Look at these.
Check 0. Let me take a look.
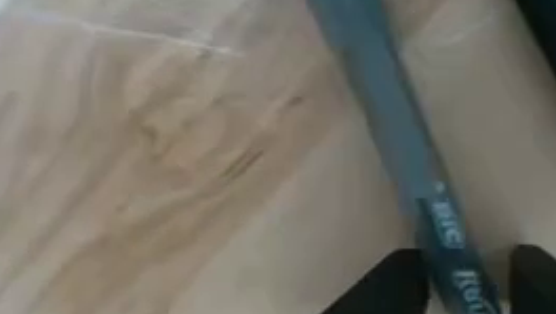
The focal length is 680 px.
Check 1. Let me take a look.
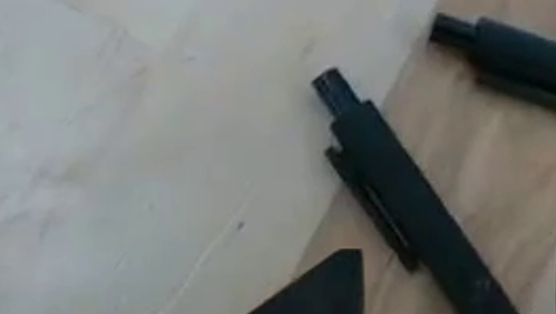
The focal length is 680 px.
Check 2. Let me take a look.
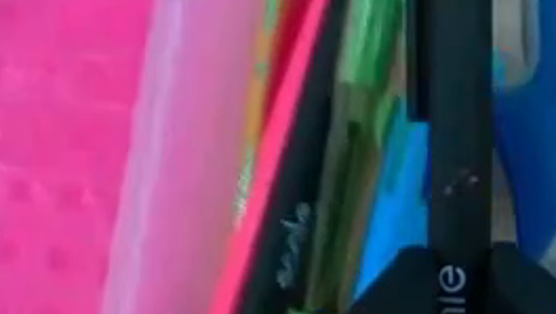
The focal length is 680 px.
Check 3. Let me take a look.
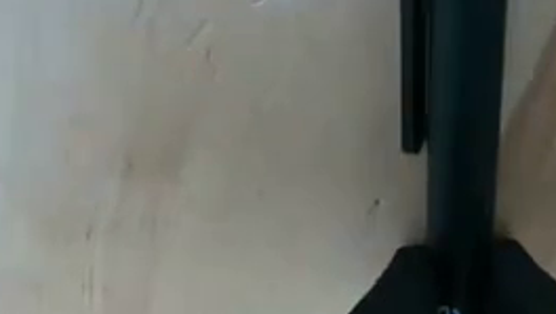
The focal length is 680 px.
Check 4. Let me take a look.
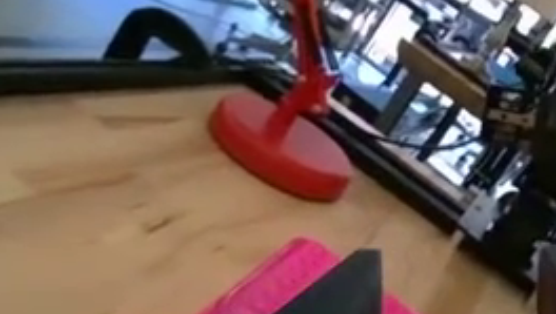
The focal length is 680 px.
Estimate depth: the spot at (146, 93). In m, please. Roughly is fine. about 0.66 meters
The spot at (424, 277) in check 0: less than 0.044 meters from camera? no
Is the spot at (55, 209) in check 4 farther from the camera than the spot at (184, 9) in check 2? yes
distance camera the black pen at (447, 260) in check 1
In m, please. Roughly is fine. about 0.13 meters
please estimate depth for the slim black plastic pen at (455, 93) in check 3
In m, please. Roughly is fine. about 0.08 meters
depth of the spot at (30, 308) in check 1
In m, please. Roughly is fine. about 0.13 meters
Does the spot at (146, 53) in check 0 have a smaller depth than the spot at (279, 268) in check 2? yes
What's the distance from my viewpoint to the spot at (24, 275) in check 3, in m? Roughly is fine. about 0.12 meters
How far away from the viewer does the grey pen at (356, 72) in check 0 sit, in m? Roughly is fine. about 0.09 meters
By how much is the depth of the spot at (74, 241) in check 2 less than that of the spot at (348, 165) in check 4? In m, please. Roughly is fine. 0.49 meters
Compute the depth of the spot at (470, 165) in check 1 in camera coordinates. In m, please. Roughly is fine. about 0.14 meters
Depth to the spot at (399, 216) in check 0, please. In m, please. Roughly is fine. about 0.10 meters
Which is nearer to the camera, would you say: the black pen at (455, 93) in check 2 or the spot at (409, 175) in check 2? the black pen at (455, 93) in check 2
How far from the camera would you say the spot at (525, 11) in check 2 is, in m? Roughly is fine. about 0.14 meters
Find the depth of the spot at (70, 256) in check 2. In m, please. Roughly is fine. about 0.19 meters
